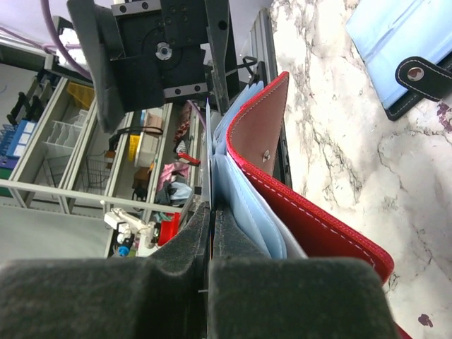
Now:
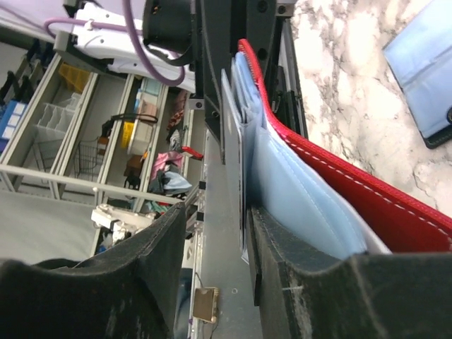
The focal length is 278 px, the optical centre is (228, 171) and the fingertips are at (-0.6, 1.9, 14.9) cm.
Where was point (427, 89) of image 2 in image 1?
[386, 57]
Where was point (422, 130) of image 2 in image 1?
[383, 101]
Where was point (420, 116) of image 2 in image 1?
[381, 87]
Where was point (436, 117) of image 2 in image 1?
[394, 85]
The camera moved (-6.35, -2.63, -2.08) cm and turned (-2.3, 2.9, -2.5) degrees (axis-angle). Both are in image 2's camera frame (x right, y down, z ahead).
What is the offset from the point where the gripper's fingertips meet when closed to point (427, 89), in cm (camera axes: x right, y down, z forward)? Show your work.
In image 1: (386, 57)
Lens distortion: small
With the camera's turn undone = (386, 57) rotated by (2.3, -2.9, 2.5) degrees = (375, 54)
Disparity in x = 375 - 427 = -52 px
Pixels from centre = 375 - 228 = 147 px
Depth = (focal length * move right - pixels from centre * move ahead) / disparity = (278 * (-6.35) - 147 * (-2.08)) / (-52) = (-1765.3 - (-305.76)) / (-52) = -1459.54 / (-52) = 28.1 cm
Right of the camera: about 20.5 cm
Down from the camera: about -8.4 cm
From the fingertips = (right, down, depth) - fingertips = (20.5, -8.4, 28.1) - (-0.6, 1.9, 14.9) = (21.1, -10.3, 13.2) cm
If I closed now, would that point be between the fingertips? no
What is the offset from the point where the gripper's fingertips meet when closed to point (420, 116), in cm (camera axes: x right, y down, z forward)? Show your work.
In image 1: (381, 87)
Lens distortion: small
With the camera's turn undone = (381, 87) rotated by (2.3, -2.9, 2.5) degrees = (369, 83)
Disparity in x = 369 - 420 = -51 px
Pixels from centre = 369 - 228 = 141 px
Depth = (focal length * move right - pixels from centre * move ahead) / disparity = (278 * (-6.35) - 141 * (-2.08)) / (-51) = (-1765.3 - (-293.28)) / (-51) = -1472.02 / (-51) = 28.9 cm
Right of the camera: about 20.3 cm
Down from the camera: about -5.8 cm
From the fingertips = (right, down, depth) - fingertips = (20.3, -5.8, 28.9) - (-0.6, 1.9, 14.9) = (20.9, -7.7, 14.0) cm
If I closed now, would that point be between the fingertips? no
